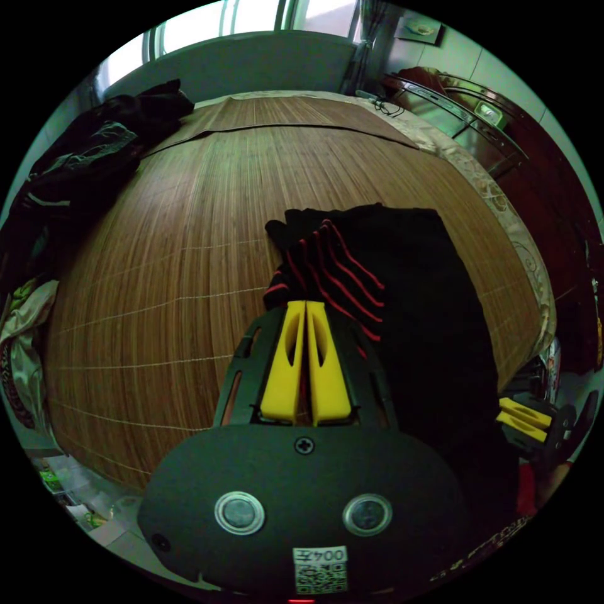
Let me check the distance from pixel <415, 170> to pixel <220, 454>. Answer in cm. 69.8
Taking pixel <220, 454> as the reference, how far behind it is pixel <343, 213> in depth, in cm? 19.2
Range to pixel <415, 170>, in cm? 38.6
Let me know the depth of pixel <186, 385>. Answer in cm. 16.7
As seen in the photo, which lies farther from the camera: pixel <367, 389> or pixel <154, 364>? pixel <154, 364>
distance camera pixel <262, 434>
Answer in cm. 4.8
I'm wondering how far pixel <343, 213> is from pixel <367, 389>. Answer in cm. 24.0
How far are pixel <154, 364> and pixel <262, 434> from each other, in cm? 21.4
